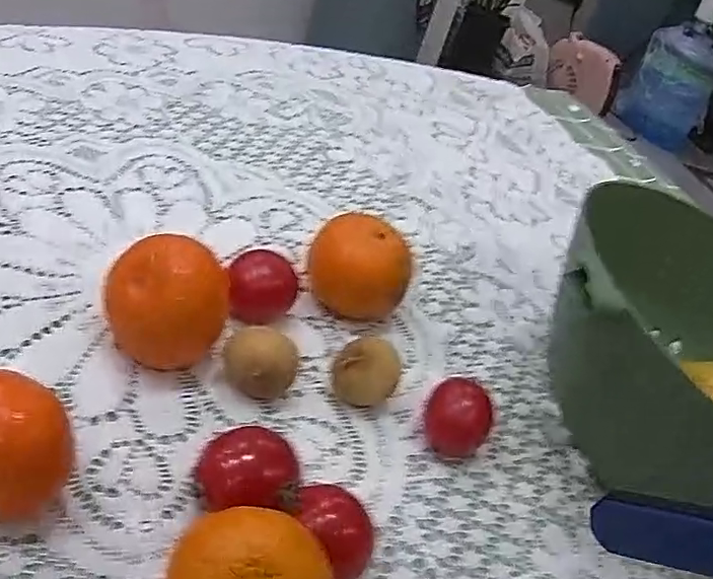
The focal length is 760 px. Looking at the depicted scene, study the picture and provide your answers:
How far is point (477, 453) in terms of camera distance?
29.5 centimetres

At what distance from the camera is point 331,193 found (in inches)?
16.59

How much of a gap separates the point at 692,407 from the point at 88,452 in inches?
8.09

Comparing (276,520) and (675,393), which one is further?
(675,393)

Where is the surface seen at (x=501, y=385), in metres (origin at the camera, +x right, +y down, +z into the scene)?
(0.066, 0.041, 0.336)

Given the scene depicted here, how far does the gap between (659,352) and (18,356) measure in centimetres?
22.6

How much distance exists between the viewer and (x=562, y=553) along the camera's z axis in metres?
0.27

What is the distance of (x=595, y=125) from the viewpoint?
738 millimetres

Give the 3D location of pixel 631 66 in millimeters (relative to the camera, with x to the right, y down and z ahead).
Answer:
(1012, -826, 2543)

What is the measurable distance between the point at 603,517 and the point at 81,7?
1.55 metres

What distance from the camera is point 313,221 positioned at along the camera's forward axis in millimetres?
390

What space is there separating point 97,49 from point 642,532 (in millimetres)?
464

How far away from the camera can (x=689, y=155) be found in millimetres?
2480

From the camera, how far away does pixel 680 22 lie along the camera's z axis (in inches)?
98.16

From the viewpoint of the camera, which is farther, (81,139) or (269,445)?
(81,139)

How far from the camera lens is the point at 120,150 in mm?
388

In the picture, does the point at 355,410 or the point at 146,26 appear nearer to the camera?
the point at 355,410
